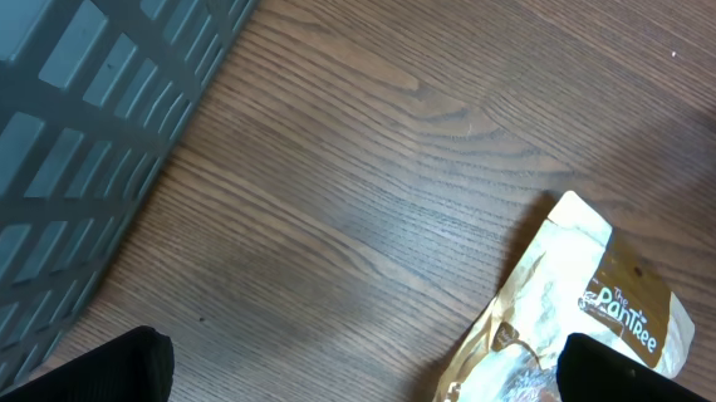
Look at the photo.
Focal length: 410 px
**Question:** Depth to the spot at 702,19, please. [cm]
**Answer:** 31.6

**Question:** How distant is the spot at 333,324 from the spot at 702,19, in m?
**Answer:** 0.368

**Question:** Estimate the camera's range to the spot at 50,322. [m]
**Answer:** 0.223

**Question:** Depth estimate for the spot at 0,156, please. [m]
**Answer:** 0.119

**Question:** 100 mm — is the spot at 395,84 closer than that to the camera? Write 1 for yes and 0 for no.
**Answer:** 0

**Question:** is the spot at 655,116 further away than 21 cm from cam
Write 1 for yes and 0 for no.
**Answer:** 1

